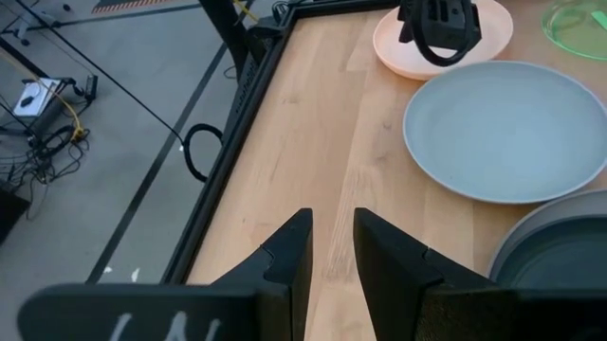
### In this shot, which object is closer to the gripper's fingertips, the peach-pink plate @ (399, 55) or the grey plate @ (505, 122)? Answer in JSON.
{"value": "grey plate"}

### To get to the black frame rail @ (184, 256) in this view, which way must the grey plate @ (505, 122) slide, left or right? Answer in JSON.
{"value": "left"}

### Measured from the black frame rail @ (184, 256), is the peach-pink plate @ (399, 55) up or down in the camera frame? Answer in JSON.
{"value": "up"}

